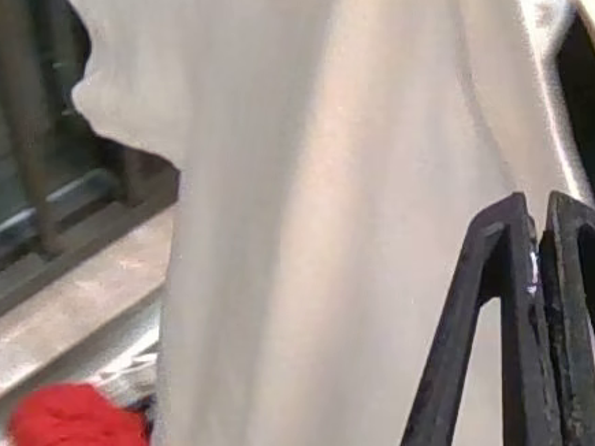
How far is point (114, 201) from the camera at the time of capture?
4.140 ft

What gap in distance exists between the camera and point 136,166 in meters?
1.198

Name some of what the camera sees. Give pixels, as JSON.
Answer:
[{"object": "shirt", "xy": [292, 99]}]

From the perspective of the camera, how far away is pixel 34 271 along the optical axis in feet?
3.890

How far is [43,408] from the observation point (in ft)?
3.397

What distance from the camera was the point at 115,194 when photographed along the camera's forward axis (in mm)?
1265
